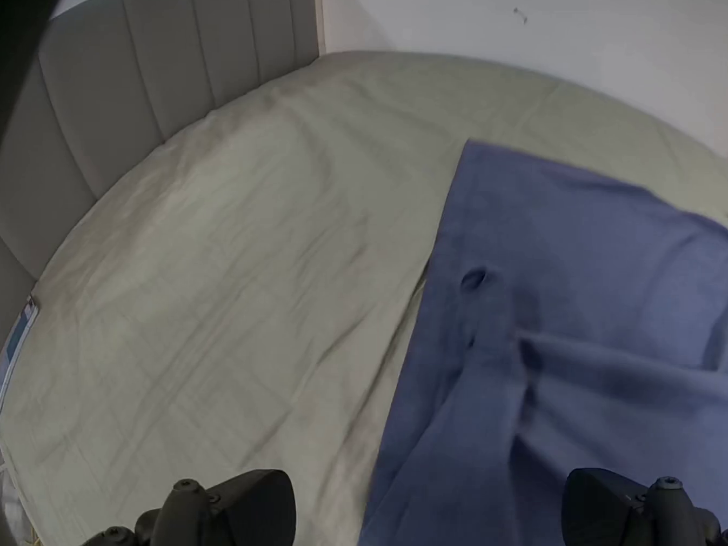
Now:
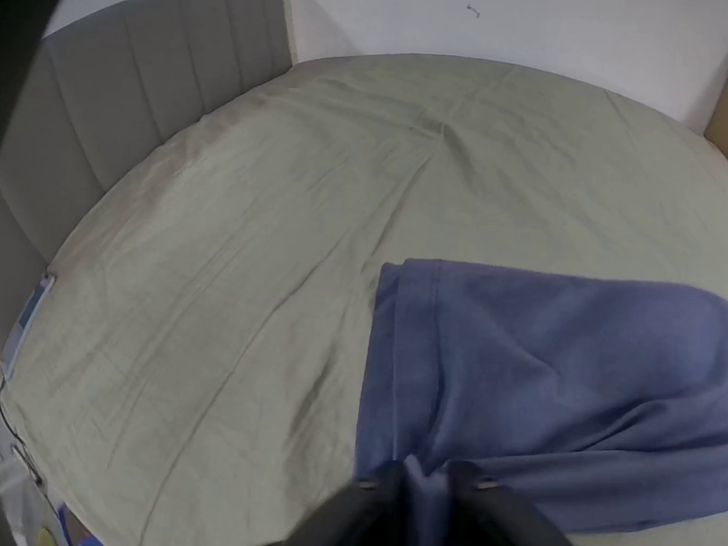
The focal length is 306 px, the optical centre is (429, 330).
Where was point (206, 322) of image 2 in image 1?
[172, 451]
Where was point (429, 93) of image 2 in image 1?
[463, 113]
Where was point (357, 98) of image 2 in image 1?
[377, 112]
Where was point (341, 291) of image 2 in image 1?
[319, 452]
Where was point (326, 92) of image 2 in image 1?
[344, 99]
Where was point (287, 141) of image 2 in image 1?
[283, 172]
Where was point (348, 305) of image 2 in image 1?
[327, 476]
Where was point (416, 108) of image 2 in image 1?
[445, 135]
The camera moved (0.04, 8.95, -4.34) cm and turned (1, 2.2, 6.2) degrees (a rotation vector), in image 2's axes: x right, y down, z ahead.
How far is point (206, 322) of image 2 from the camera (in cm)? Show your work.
Same point in image 1: (172, 451)
Lens distortion: too large to triangulate
Estimated depth ≈ 15.8 cm
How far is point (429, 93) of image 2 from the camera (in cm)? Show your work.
Same point in image 1: (463, 113)
Lens distortion: too large to triangulate
Estimated depth ≈ 39.9 cm
